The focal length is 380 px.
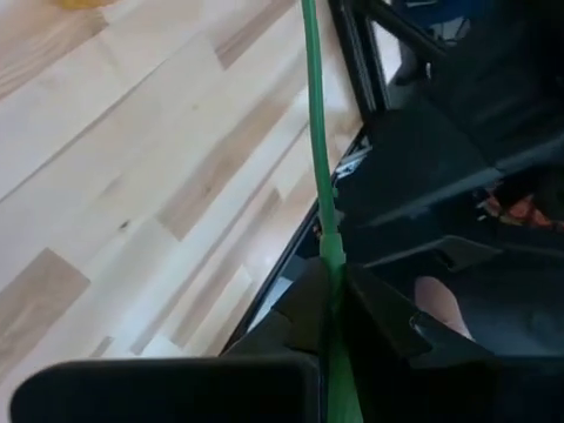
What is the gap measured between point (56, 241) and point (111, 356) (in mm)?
117

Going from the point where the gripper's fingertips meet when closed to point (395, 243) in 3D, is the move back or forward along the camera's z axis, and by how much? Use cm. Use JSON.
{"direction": "forward", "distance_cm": 3.2}

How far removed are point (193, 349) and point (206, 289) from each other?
65 millimetres

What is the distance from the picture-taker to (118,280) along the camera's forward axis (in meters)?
0.329

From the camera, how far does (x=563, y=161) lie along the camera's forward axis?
0.308 ft

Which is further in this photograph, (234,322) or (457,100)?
(234,322)

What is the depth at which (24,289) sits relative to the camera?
10.76 inches

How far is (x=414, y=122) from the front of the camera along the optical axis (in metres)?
0.104

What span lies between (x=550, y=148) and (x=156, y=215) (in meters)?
0.315

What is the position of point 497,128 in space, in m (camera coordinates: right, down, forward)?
(0.056, -0.022, 0.096)

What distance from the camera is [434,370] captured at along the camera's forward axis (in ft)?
0.155

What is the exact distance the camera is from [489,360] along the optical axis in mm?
35

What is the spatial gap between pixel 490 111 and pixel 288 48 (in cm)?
39.9

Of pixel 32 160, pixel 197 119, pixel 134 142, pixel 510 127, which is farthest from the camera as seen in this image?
pixel 197 119

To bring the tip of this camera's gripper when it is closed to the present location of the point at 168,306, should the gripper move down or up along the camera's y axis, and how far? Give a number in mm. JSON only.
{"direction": "down", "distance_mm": 72}

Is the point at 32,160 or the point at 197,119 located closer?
the point at 32,160

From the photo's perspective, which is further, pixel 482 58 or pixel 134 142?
pixel 134 142

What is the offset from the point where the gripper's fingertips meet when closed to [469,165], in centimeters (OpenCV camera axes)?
(3.4, -3.2, -1.1)

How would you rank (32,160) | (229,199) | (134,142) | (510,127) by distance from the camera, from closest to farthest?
(510,127) < (32,160) < (134,142) < (229,199)

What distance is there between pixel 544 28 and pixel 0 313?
33.0 centimetres

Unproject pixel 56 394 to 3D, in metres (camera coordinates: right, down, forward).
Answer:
(-0.021, 0.017, 0.036)

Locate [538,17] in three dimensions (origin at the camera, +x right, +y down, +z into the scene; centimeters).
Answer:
(6.6, -5.0, 9.5)

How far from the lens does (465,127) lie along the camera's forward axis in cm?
9.8

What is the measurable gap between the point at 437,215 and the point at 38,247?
268 millimetres

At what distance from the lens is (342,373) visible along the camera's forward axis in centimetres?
8.8

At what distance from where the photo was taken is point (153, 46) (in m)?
0.320

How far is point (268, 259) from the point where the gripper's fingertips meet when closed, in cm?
38.5
